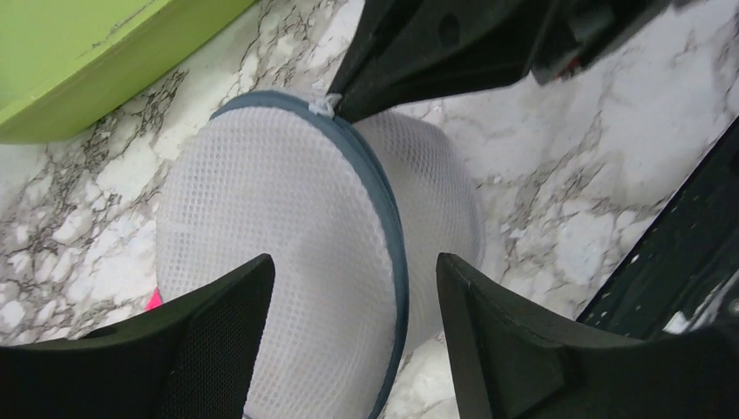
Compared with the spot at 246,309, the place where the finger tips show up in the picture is higher.
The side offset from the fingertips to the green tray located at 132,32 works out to 149 millimetres left.
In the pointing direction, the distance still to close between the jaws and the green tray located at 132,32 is 167 millimetres.
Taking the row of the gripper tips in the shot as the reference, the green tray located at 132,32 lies above it.
